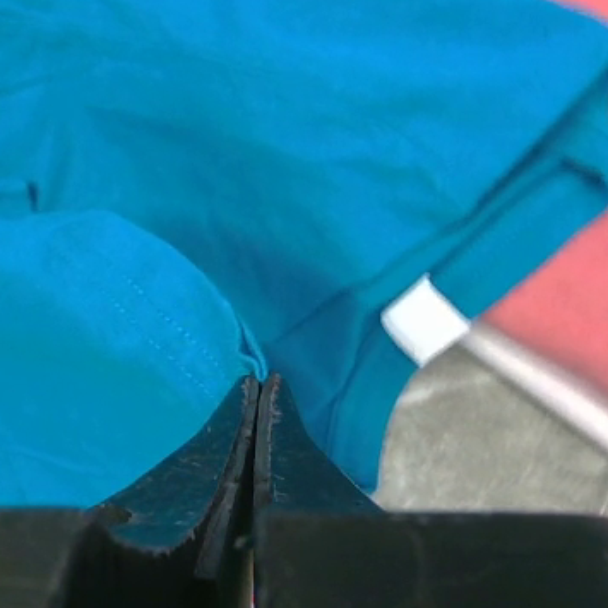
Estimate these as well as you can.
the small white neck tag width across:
1.0 in
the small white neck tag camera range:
9.3 in
